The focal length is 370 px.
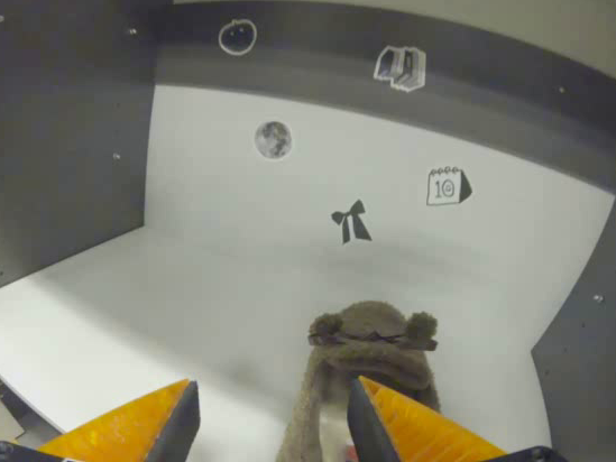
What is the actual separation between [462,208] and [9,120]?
1.341 feet

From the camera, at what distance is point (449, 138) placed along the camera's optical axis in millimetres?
297

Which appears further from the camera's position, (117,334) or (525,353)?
(525,353)

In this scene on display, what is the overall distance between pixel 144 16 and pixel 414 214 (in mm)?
379

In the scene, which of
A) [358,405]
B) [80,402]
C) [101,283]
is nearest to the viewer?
[358,405]

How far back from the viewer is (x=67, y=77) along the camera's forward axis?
247 millimetres

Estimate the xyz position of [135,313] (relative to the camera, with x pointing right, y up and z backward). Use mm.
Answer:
(-150, -81, -279)

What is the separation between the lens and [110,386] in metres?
0.196

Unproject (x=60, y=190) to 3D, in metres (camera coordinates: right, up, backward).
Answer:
(-0.241, 0.049, -0.288)

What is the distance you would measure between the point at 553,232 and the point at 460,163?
0.120 metres

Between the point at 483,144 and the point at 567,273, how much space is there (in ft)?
0.549

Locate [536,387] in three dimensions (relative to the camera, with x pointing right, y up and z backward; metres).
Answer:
(0.231, -0.169, -0.268)

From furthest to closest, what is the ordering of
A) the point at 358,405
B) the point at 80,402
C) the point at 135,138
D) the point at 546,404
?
the point at 135,138 → the point at 546,404 → the point at 80,402 → the point at 358,405

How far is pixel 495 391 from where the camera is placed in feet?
0.862

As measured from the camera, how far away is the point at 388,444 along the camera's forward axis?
93mm

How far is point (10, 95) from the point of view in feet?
0.637

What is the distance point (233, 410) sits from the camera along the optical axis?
207mm

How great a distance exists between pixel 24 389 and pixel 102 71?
33.3 centimetres

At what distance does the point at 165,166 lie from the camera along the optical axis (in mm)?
406

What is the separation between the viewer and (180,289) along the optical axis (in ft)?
1.082

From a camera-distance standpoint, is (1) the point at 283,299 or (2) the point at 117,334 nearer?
(2) the point at 117,334

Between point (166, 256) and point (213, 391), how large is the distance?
8.43 inches

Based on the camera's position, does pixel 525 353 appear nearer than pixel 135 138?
Yes
